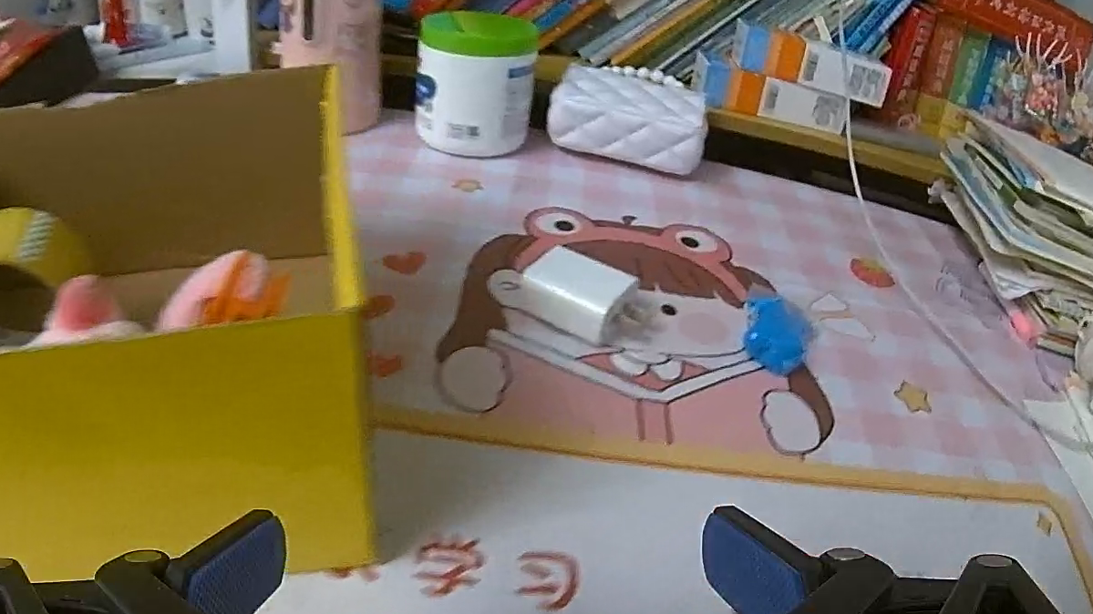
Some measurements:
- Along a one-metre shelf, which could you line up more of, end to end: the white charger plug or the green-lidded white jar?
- The white charger plug.
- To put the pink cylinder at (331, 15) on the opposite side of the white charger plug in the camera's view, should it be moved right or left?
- Right.
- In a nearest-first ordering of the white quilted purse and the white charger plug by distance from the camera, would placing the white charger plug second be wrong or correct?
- Wrong.
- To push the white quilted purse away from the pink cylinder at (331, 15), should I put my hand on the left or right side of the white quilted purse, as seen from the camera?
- Left.
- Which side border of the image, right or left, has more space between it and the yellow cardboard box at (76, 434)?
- Right.
